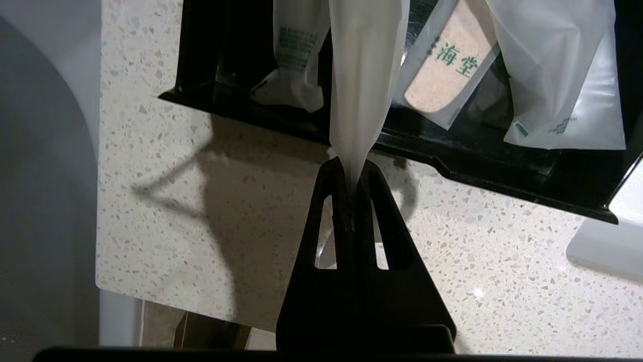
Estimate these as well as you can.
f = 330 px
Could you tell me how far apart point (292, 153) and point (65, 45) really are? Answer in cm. approximately 39 cm
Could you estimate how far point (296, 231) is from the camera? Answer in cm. approximately 23 cm
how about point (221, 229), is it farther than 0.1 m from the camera yes
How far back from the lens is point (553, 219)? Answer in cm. approximately 21 cm
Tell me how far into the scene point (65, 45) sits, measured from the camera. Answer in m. approximately 0.40 m
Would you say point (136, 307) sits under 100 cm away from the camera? yes
